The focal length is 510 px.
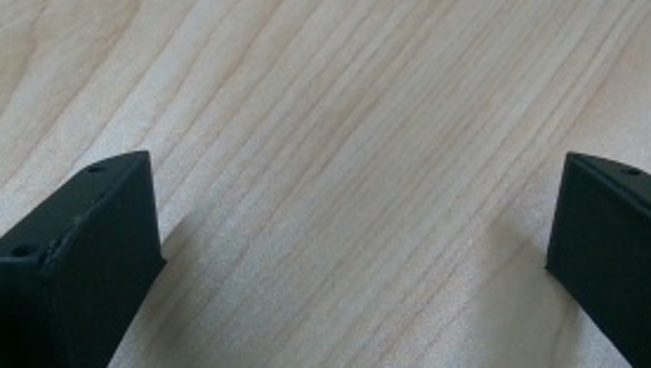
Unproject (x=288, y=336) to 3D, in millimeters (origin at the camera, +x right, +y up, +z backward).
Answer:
(-7, -28, -95)

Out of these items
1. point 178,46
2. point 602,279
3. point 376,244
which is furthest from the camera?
point 178,46

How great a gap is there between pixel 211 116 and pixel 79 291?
2.38 inches

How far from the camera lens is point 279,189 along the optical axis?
0.11 m

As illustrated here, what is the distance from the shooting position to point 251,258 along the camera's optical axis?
0.10 meters

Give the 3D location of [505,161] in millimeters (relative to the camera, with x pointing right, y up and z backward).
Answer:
(39, 5, -112)

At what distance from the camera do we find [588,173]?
3.26 inches

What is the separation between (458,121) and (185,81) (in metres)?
0.06

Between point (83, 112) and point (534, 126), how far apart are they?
102 millimetres

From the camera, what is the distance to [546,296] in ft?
0.33

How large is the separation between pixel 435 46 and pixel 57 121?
9.1cm

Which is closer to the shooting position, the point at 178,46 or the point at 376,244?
the point at 376,244

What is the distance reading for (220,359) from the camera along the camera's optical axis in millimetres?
93

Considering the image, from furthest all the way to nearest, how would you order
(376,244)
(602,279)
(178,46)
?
(178,46), (376,244), (602,279)

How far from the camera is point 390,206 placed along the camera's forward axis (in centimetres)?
10.7

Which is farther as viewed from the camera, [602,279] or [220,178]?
[220,178]

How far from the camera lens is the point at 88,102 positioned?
0.12m

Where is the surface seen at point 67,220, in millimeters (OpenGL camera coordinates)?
(-32, -5, -63)

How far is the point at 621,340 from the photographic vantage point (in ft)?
0.26

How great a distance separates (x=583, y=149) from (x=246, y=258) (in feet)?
0.25

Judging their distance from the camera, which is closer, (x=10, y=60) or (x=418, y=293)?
(x=418, y=293)

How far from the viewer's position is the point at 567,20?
13.1 centimetres

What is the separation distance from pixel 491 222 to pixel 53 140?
0.317 feet
